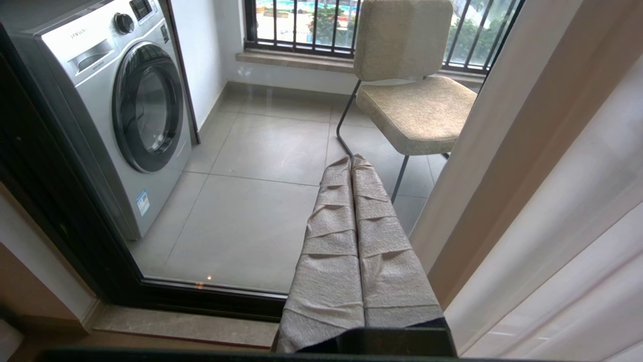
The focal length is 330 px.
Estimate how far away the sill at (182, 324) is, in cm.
97.7
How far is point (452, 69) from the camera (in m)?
1.889
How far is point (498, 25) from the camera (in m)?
1.729
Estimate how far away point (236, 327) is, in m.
1.050
